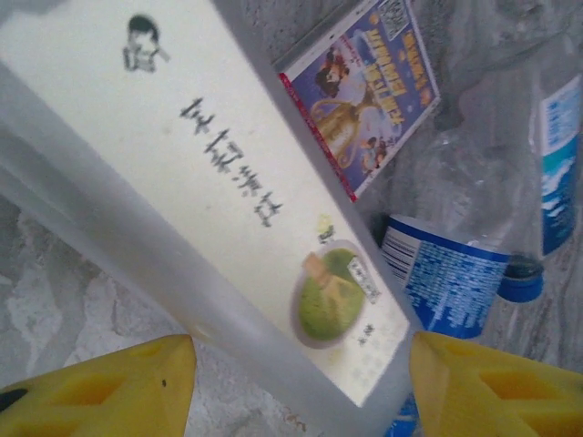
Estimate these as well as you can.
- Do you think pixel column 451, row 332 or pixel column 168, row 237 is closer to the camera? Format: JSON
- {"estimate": "pixel column 168, row 237"}
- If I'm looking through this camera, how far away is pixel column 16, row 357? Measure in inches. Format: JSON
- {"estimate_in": 4.2}
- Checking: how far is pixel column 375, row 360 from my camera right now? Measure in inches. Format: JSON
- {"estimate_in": 4.2}
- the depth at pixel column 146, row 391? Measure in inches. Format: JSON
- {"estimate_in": 2.6}
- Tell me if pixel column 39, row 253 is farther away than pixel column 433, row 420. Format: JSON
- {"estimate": true}
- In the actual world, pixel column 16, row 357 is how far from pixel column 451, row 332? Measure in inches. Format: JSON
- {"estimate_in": 6.4}
